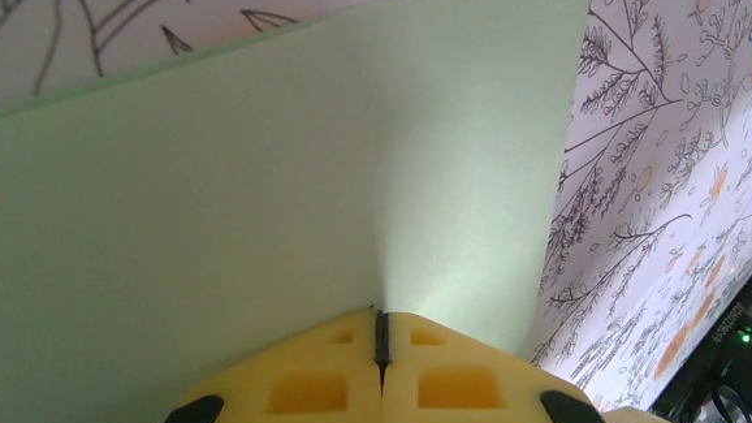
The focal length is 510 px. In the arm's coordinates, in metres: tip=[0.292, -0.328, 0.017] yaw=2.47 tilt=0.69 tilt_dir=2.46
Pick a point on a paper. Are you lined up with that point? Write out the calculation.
Paper: at (277, 177)
Going straight down, the gripper lands at: (374, 331)
Offset right in the picture ≈ -0.016 m
Offset up in the picture ≈ 0.040 m
Picture right, in the arm's axes = (cos(yaw), sin(yaw)) = (cos(2.47), sin(2.47)) = (-0.783, 0.622)
Picture up, in the arm's axes = (-sin(yaw), cos(yaw)) = (-0.622, -0.783)
Move = offset right · picture right + offset up · picture up = -0.016 · (-0.783, 0.622) + 0.040 · (-0.622, -0.783) = (-0.012, -0.041) m
New position = tip + move = (0.292, -0.328) + (-0.012, -0.041) = (0.280, -0.369) m
Distance to move = √((-0.012)² + (-0.041)²) = 0.043 m
Lined up (within 0.02 m)? 0.043 ≥ 0.02, so no
